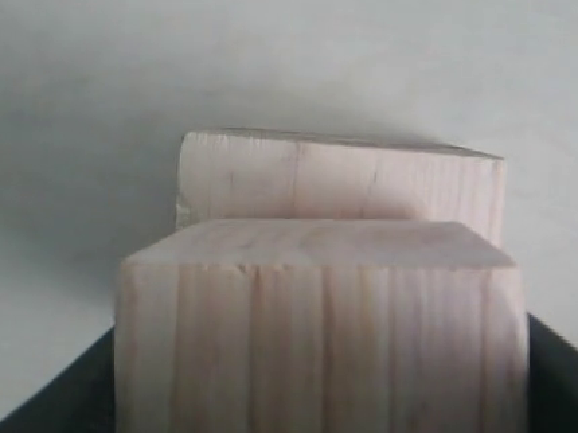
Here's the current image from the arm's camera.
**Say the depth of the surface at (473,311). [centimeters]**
about 9.3 cm

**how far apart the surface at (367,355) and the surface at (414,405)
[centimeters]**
about 0.9 cm

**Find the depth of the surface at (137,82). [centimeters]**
about 24.3 cm

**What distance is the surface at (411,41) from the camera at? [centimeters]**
about 23.0 cm

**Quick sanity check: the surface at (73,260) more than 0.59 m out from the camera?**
no

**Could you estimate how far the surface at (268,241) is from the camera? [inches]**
about 4.7 in

